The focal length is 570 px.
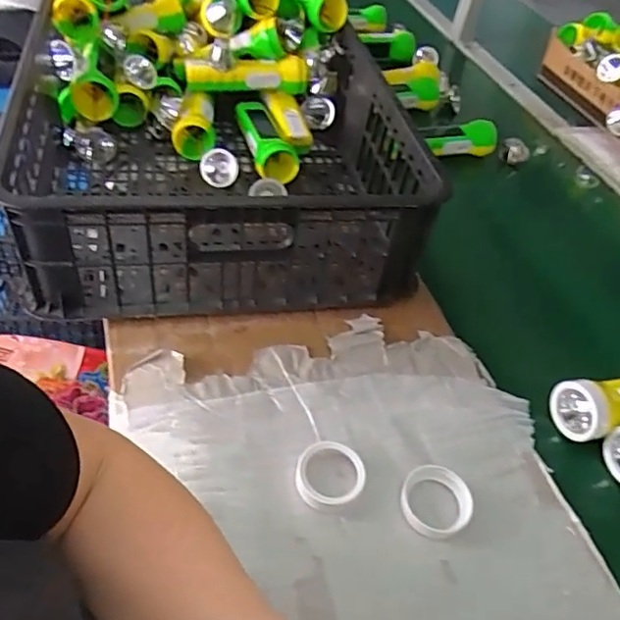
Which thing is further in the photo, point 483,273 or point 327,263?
point 483,273

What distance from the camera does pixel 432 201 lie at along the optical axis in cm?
48.0

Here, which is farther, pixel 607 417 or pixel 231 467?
pixel 607 417

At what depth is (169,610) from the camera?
27.8 centimetres

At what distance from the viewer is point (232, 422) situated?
46.1 centimetres

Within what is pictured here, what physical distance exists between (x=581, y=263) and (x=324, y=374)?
0.556m

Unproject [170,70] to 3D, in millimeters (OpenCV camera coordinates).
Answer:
(-176, -301, 710)

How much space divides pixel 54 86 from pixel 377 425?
49.5 cm

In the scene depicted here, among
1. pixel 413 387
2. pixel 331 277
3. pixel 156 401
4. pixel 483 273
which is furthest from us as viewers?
pixel 483 273

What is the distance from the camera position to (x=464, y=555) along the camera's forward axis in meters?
0.412

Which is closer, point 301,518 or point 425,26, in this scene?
point 301,518

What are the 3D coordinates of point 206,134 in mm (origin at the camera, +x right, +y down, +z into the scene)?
(-121, -204, 660)

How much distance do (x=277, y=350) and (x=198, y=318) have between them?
80 mm

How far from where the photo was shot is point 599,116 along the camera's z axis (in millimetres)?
848

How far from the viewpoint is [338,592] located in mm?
390

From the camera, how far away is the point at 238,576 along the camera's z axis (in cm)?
30.1

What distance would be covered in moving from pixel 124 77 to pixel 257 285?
1.040 feet

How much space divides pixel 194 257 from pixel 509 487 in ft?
1.055

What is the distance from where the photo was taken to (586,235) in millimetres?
863

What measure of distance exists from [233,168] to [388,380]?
31.2 cm

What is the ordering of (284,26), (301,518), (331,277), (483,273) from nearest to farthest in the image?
(301,518) < (331,277) < (284,26) < (483,273)

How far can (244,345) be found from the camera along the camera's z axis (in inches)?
20.80

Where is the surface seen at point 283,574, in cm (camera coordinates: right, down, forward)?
(-1.9, 18.3, 39.1)
